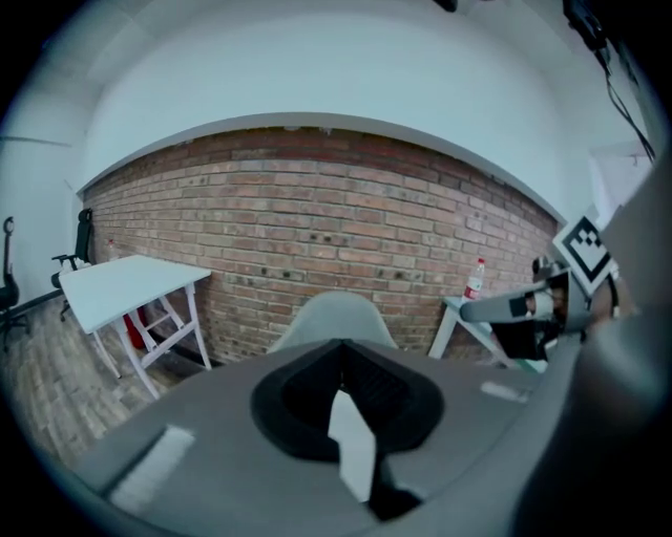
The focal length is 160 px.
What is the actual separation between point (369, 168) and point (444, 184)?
36.4 centimetres

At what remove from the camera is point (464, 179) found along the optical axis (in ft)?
1.944

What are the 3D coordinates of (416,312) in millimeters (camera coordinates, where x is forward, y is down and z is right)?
(734, 243, 403)

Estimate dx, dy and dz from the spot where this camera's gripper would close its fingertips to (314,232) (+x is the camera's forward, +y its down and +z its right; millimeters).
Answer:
(542, -187, -101)

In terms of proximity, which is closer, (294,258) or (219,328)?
(294,258)

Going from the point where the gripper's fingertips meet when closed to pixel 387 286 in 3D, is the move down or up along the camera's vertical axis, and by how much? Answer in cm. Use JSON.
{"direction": "down", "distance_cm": 5.2}

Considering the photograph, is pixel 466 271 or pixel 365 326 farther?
pixel 466 271

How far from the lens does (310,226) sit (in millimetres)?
646

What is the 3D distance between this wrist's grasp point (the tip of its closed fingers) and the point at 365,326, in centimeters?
47.0

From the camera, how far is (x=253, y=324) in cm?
75.0

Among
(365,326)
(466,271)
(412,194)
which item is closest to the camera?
(365,326)

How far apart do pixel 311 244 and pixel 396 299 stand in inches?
18.44

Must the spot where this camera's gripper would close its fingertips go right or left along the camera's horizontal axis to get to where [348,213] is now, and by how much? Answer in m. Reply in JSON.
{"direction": "right", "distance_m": 0.039}

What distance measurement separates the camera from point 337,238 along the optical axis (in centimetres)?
65.7

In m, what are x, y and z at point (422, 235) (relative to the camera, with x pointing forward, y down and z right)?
(0.654, -0.129, 0.385)

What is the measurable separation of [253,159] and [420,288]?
38.49 inches

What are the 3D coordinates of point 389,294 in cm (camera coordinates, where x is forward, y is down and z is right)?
(71.1, 14.1, 24.4)

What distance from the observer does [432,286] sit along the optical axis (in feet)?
2.317

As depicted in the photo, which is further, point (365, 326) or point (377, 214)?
point (377, 214)

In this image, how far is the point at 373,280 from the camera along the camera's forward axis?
0.696 meters

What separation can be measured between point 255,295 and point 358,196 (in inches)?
25.78

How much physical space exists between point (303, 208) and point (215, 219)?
17.43 inches

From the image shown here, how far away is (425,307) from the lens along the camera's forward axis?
2.396ft

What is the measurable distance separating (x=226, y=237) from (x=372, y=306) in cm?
71.3

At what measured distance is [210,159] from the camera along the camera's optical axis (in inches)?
22.44

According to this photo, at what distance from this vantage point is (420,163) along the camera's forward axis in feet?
1.913

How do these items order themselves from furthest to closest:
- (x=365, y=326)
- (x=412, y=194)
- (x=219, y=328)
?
(x=219, y=328) → (x=412, y=194) → (x=365, y=326)
